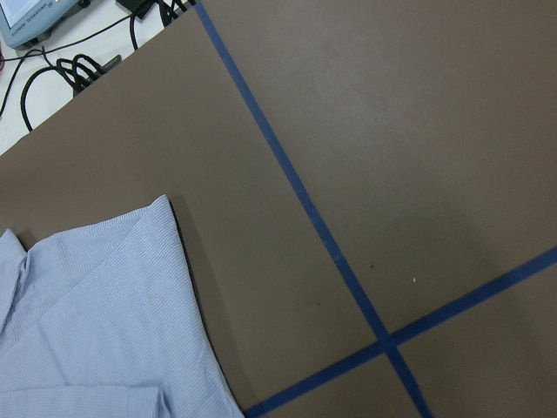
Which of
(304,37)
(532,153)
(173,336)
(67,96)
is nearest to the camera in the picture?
(532,153)

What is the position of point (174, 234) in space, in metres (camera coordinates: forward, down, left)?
(0.384, 0.026, 0.100)

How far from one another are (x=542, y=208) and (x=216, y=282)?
0.900 feet

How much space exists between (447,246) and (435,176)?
58 mm

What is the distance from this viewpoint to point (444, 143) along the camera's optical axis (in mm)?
332

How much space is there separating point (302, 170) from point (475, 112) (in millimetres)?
151

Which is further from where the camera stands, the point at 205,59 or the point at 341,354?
the point at 205,59

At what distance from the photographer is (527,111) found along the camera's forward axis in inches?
12.44

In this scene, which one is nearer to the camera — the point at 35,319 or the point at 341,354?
the point at 341,354

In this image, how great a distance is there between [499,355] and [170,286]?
0.28m

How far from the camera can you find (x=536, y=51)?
1.058 feet

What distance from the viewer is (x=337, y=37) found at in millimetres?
383

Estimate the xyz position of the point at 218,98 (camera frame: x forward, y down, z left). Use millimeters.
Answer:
(413, -112, 63)

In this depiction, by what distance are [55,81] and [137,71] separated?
280mm

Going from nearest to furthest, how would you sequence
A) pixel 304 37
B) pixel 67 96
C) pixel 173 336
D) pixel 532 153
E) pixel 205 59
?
pixel 532 153 → pixel 173 336 → pixel 304 37 → pixel 205 59 → pixel 67 96

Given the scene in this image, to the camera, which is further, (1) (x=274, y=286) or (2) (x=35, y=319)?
(2) (x=35, y=319)

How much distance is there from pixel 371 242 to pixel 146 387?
0.790 ft

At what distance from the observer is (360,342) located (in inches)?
12.67

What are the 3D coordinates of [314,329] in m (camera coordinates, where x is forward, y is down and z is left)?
(0.336, 0.102, -0.029)

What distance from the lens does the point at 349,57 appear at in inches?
14.75

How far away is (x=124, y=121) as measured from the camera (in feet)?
1.47

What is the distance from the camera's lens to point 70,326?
1.338ft

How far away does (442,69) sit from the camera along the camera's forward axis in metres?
0.34
